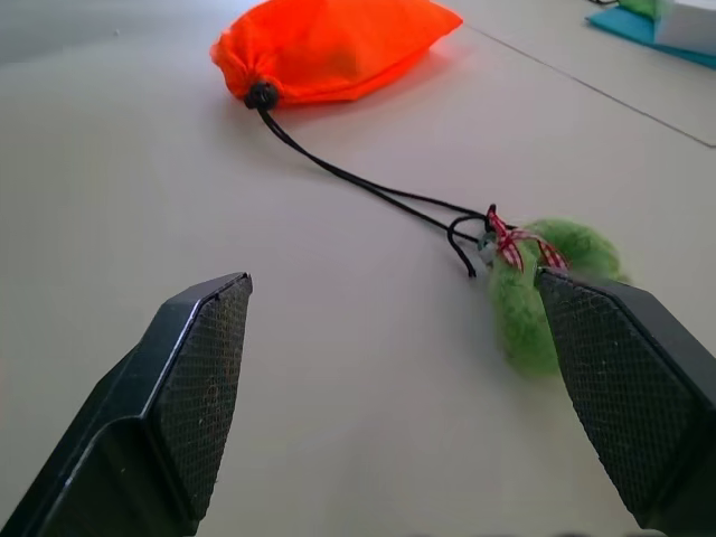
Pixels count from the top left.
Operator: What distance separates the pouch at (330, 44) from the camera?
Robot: roughly 27.7 cm
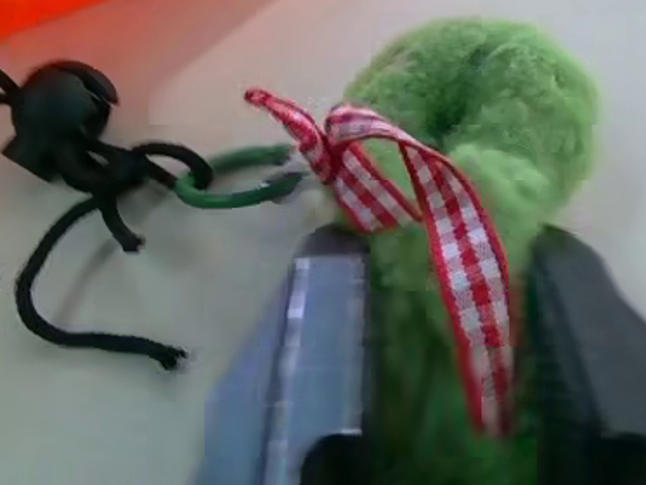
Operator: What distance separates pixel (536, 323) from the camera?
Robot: roughly 7.1 cm
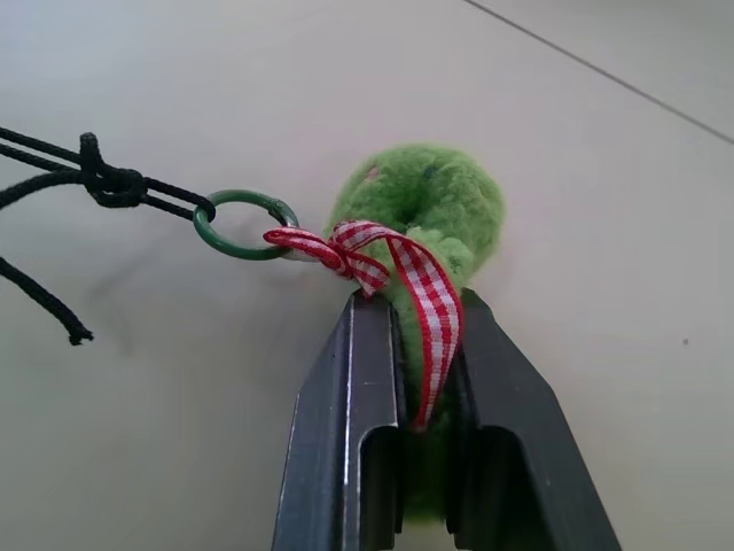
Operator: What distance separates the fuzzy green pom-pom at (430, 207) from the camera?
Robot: roughly 9.7 cm
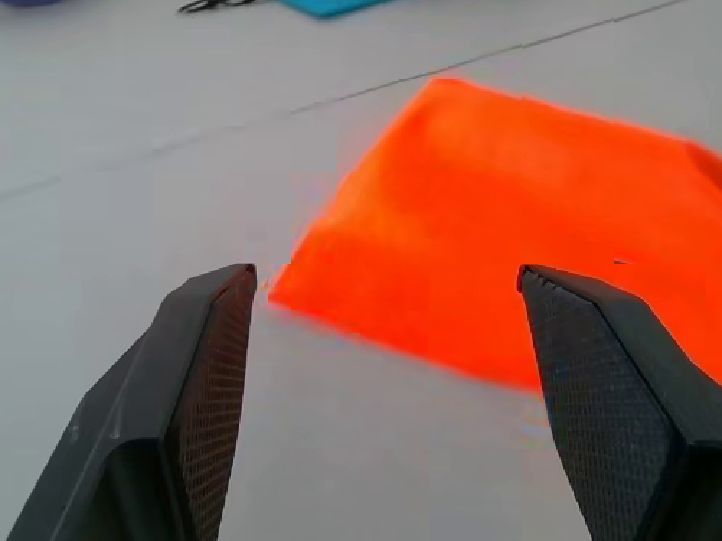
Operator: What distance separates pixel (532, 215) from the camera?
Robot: roughly 20.4 cm
